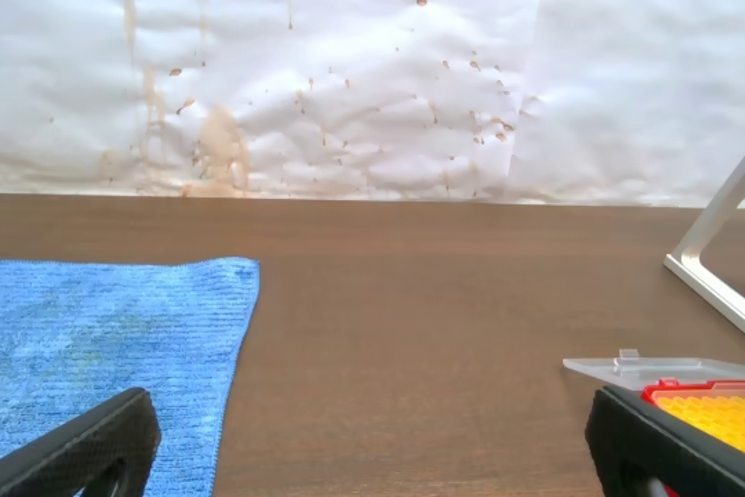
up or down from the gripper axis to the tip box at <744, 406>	Down.
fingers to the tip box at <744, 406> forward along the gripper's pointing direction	0.132 m.
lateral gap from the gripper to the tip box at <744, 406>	Right 0.212 m.
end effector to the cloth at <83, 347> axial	0.192 m.
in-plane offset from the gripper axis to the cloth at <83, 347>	Left 0.231 m, down 0.149 m.
